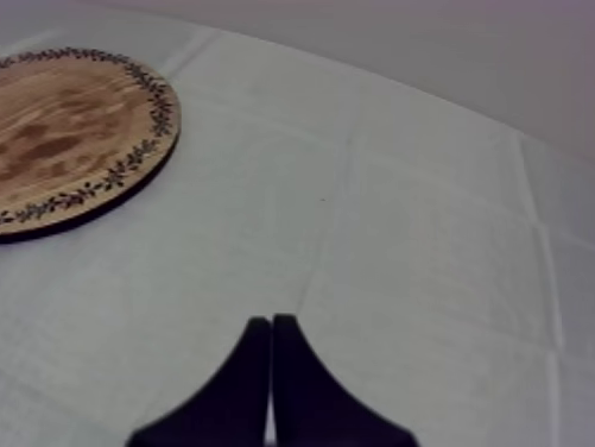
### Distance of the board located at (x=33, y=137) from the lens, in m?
0.366 m

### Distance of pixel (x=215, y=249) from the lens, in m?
0.336 m

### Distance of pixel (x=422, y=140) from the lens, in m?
0.513 m

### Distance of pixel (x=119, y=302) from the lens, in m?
0.286 m

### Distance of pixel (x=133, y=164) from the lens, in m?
0.364 m

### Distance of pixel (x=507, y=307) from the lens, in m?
0.365 m

